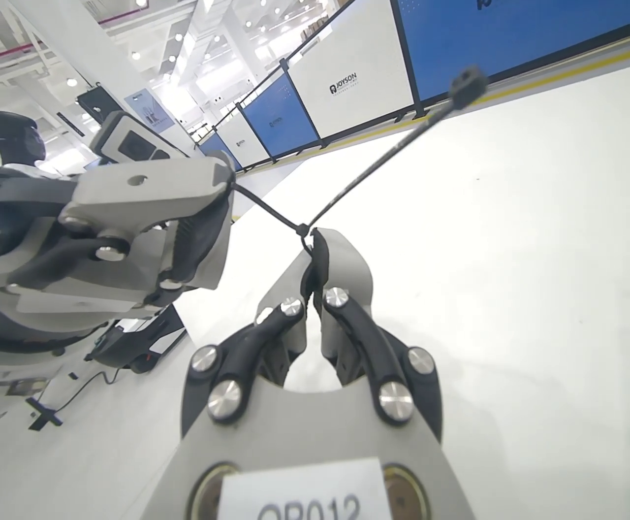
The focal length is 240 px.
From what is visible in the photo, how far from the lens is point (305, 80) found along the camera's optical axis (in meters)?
2.53

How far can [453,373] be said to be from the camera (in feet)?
0.48

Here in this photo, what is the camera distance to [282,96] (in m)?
2.83

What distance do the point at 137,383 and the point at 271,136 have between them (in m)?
3.34

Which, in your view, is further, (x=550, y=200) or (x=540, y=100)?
(x=540, y=100)

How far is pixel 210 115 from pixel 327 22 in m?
4.42

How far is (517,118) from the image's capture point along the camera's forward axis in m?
0.32

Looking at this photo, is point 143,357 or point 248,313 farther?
point 143,357

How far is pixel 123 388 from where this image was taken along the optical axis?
1.50 meters

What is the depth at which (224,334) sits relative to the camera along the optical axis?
0.29 m

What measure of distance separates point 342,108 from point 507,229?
9.348ft

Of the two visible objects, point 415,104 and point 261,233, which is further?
point 415,104

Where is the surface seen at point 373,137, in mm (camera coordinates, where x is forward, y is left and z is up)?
(2396, -588, 1193)

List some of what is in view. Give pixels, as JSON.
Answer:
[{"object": "thin black zip tie", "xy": [375, 164]}]

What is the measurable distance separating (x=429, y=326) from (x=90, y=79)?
5.90 meters

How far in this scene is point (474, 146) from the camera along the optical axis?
32.1 centimetres

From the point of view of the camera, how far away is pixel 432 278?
0.676 ft

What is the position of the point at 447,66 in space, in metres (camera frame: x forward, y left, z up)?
(1.830, -1.054, 1.491)
